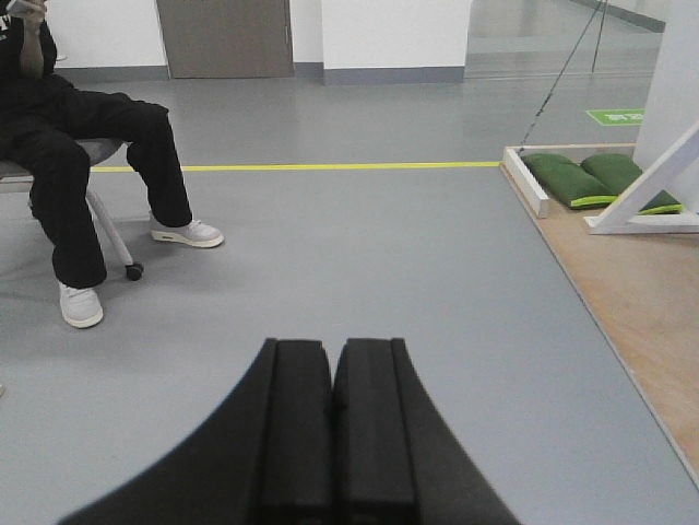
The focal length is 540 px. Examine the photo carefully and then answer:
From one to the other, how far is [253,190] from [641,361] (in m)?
1.57

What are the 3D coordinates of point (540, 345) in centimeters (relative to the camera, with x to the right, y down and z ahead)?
(54.5, 28.4, 144.4)

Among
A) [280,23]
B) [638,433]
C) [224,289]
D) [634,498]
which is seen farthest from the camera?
[280,23]

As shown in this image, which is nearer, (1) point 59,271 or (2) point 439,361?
(2) point 439,361

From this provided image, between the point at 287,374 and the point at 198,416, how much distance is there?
49.55 inches

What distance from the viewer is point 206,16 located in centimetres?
385.9

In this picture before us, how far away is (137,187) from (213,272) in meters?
0.85

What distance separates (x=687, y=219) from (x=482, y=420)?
47.67 inches

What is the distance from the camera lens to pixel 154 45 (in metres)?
3.98

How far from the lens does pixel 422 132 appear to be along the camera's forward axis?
9.497 feet

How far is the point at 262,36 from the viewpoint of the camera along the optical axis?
389.9 centimetres

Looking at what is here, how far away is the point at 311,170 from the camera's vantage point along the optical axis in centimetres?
251.6

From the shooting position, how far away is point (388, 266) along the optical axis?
1.79 m

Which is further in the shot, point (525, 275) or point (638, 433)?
point (525, 275)

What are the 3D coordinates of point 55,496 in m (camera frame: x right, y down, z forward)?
(-0.565, 0.523, 1.107)

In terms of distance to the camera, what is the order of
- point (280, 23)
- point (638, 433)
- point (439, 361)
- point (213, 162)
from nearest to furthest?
point (638, 433) < point (439, 361) < point (213, 162) < point (280, 23)

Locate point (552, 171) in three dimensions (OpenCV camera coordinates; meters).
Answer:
(0.871, -0.267, 2.181)

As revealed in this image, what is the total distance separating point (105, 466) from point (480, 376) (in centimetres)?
87.9

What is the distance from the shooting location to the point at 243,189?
92.97 inches

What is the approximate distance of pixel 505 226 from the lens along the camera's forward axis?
199.2 centimetres

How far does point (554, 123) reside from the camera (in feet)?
9.75

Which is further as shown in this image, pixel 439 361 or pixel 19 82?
pixel 19 82

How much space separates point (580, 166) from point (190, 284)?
1703mm
